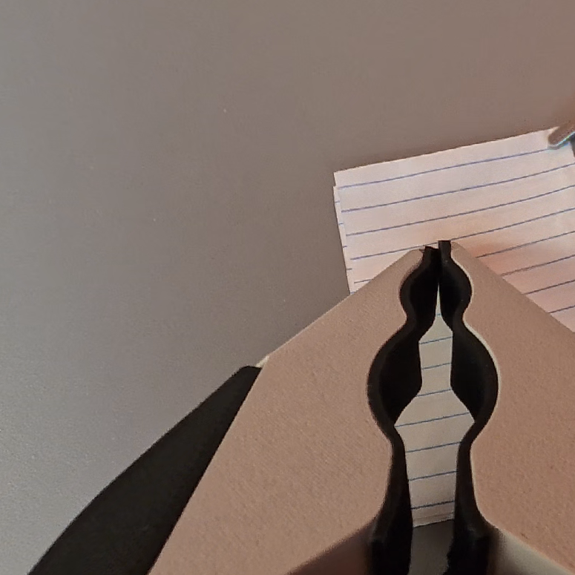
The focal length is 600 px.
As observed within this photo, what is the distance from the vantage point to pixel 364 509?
0.07 meters

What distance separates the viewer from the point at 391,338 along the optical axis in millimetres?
101

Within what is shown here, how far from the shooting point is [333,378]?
0.10 metres

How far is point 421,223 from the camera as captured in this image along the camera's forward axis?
156 millimetres

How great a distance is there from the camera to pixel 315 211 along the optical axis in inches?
6.66

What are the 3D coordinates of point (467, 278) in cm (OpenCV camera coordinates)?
(3.7, -0.2, 11.3)

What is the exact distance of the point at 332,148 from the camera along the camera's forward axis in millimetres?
173

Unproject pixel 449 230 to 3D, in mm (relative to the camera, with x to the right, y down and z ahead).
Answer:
(44, -15, 152)

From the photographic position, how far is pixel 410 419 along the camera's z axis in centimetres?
14.1

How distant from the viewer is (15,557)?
0.17 metres

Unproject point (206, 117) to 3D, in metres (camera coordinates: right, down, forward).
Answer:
(-0.020, -0.050, 0.193)

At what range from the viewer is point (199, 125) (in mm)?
193
